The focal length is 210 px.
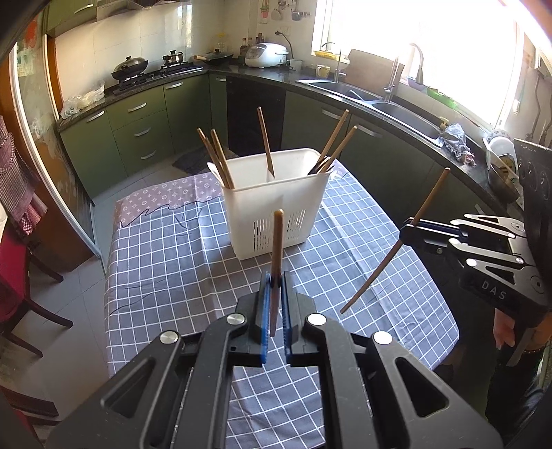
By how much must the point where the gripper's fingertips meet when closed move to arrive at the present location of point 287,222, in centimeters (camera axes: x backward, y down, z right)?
(-17.9, -4.0, 1.9)

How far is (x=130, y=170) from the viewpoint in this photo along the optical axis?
1.44 m

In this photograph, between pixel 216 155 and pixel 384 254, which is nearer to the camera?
pixel 216 155

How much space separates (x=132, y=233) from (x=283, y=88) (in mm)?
1008

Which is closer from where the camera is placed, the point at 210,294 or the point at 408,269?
the point at 210,294

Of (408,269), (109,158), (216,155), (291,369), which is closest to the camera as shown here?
(216,155)

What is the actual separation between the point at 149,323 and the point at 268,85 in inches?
48.28

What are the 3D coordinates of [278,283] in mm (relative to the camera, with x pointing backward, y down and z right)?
(-120, 33, 3)

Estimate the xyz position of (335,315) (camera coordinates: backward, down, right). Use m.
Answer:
(-0.296, 0.137, 0.095)

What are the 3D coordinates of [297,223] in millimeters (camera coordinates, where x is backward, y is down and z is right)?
(-323, -4, 36)

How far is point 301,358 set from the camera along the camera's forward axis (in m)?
0.07

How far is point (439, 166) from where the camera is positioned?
59.1cm

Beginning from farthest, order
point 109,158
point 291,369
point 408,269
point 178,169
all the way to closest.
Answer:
point 178,169
point 109,158
point 408,269
point 291,369

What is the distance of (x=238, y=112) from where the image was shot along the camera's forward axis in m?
1.37

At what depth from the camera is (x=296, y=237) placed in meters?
0.35

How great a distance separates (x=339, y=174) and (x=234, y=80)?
117.6cm

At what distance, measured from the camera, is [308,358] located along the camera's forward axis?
0.226ft

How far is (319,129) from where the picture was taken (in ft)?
3.14

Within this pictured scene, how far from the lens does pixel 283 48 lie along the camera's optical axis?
1.24 metres

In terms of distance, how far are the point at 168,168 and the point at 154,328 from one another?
173.9 centimetres

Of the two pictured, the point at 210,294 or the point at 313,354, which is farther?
the point at 210,294

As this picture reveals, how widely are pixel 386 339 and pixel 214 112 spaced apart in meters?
1.94

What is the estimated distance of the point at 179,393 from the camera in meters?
0.05

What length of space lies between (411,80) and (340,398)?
1.46m

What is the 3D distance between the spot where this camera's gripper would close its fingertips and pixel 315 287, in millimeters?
216

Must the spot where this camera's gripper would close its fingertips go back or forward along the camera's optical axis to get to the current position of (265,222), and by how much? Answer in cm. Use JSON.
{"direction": "forward", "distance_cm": 16.0}

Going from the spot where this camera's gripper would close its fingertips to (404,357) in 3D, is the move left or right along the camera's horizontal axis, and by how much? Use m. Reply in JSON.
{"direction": "right", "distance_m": 0.047}
